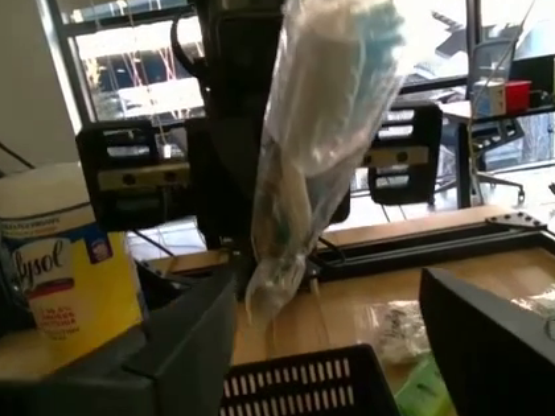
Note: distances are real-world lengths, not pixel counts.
| d(the point at (295, 130), the point at (424, 173)) | 168 mm |
| range to the point at (489, 159) | 3364 mm |
| depth reading for the point at (128, 209) | 228 mm |
| estimated depth of the point at (424, 173) | 231 mm |
| the point at (291, 140) z-depth | 84 mm |
| further back: the point at (56, 215) or the point at (295, 130) | The point at (56, 215) |
| distance from camera to the point at (508, 54) | 2929 mm |
